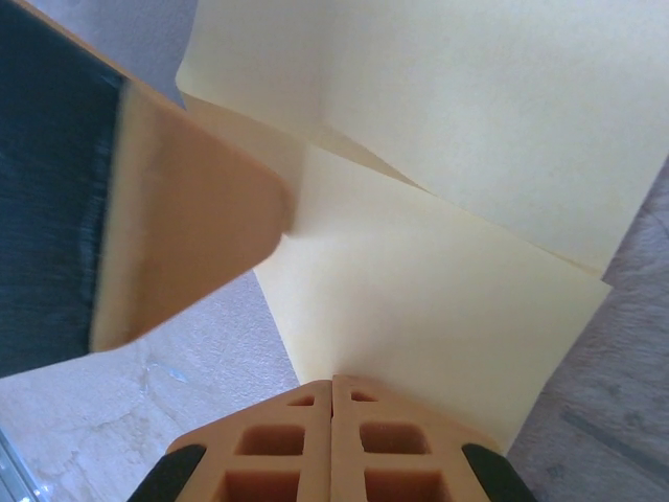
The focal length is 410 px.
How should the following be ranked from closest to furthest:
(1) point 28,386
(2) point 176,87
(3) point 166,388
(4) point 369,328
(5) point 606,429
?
(5) point 606,429 < (4) point 369,328 < (2) point 176,87 < (3) point 166,388 < (1) point 28,386

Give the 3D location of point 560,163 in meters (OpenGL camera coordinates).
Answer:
(0.036, 0.013, -0.064)

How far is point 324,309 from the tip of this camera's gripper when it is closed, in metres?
0.021

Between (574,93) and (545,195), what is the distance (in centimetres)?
1.5

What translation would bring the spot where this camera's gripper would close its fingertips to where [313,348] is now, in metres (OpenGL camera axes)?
(-0.005, 0.010, -0.002)

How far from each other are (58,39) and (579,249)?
0.244 ft

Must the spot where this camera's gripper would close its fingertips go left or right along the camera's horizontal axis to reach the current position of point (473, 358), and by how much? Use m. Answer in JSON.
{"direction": "right", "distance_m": 0.025}

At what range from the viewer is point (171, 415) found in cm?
13.5

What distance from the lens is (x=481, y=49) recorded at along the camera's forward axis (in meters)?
0.067

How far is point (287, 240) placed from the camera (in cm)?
9.4

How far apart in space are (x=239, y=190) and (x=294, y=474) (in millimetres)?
43

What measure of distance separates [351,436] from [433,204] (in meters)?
0.042

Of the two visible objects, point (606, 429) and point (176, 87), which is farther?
point (176, 87)

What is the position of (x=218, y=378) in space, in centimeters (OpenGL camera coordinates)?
(-3.3, -3.7, -11.9)

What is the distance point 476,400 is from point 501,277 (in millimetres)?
24

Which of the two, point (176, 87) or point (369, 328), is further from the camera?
point (176, 87)

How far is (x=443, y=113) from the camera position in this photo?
0.237ft

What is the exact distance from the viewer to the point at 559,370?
6.9 cm

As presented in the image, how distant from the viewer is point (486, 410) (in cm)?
7.6

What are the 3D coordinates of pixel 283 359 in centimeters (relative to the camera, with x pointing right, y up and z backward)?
(-1.2, -2.8, -10.3)

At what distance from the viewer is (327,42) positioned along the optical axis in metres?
0.082

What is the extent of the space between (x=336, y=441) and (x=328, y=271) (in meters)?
0.036

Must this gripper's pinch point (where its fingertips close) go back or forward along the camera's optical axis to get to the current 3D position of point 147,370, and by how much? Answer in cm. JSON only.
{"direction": "forward", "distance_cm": 4.5}

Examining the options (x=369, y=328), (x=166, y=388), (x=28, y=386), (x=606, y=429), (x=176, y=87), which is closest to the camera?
(x=606, y=429)

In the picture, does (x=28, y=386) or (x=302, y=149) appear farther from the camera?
(x=28, y=386)

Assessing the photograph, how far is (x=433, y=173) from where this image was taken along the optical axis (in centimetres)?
7.5

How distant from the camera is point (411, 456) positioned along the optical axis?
2.40 inches
